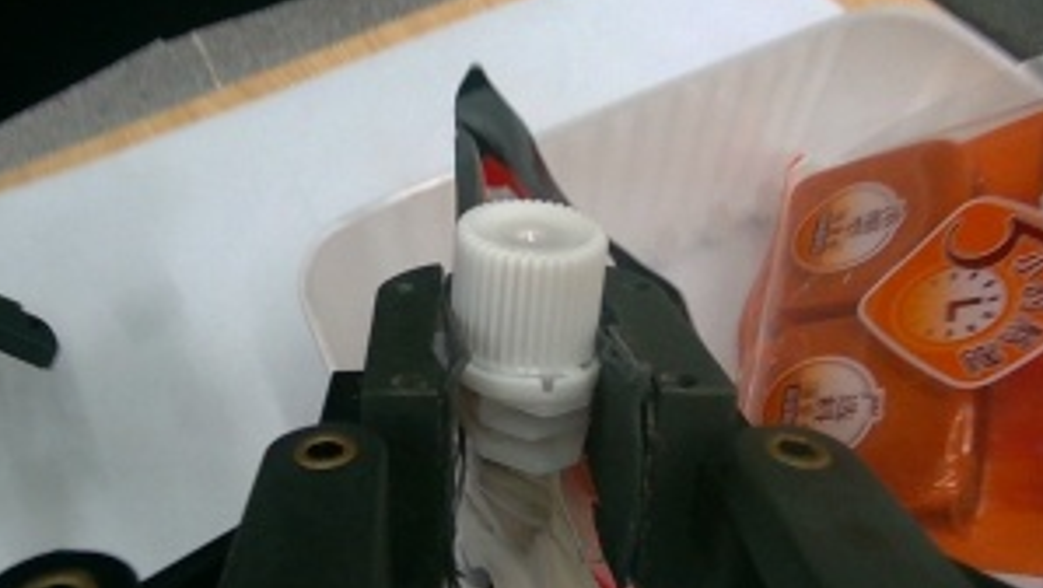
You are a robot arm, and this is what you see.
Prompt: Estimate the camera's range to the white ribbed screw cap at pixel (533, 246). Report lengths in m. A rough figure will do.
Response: 0.09 m

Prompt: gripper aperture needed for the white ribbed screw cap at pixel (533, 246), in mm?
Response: 17 mm

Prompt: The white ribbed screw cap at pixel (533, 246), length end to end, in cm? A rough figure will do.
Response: 3 cm

